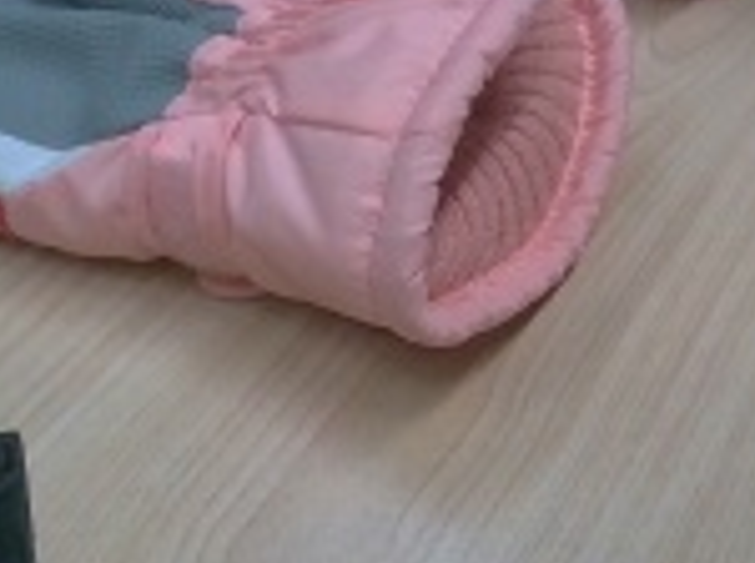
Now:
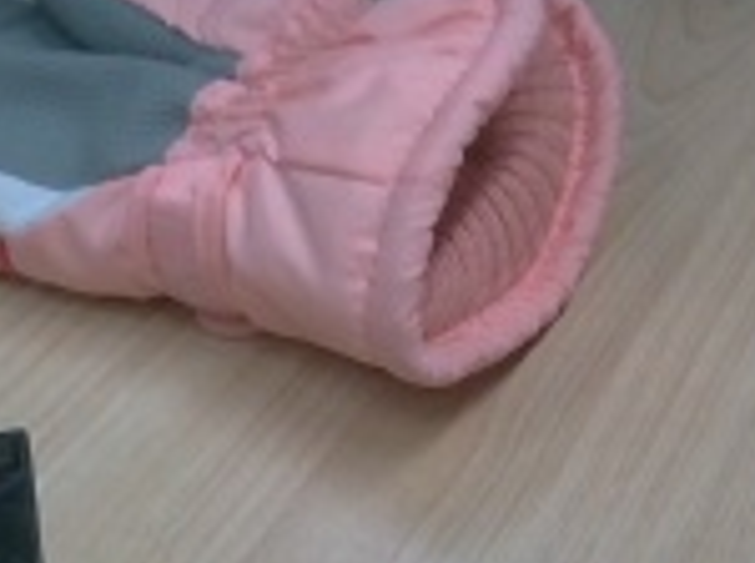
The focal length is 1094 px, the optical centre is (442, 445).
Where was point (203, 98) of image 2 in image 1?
[203, 53]
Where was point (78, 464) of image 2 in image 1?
[76, 429]
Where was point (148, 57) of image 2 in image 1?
[146, 14]
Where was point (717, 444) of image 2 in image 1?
[728, 407]
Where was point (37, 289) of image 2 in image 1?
[36, 251]
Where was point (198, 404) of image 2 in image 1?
[199, 367]
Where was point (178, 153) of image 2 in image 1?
[178, 110]
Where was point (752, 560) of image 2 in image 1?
out of view
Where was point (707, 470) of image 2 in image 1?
[717, 432]
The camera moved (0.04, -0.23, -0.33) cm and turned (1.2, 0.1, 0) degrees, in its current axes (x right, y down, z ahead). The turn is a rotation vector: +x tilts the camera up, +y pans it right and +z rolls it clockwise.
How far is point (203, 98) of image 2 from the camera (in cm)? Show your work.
Same point in image 1: (203, 53)
Lens distortion: small
Without the rotation = (203, 53) rotated by (-1.2, -0.1, 0) degrees = (203, 79)
Parallax in y = 79 − 98 = -19 px
Pixels from centre = 79 − 445 = -366 px
Depth = (focal length × move down − pixels from centre × move ahead) ÷ parallax = (1094 × (-0.23) − (-366) × (-0.33)) ÷ (-19) = (-251.62 − 120.78) ÷ (-19) = -372.4 ÷ (-19) = 19.6 cm
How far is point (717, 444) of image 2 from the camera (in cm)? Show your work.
Same point in image 1: (728, 407)
Lens distortion: small
Without the rotation = (728, 407) rotated by (-1.2, -0.1, 0) degrees = (726, 430)
Parallax in y = 430 − 444 = -14 px
Pixels from centre = 430 − 445 = -15 px
Depth = (focal length × move down − pixels from centre × move ahead) ÷ parallax = (1094 × (-0.23) − (-15) × (-0.33)) ÷ (-14) = (-251.62 − 4.95) ÷ (-14) = -256.57 ÷ (-14) = 18.3 cm
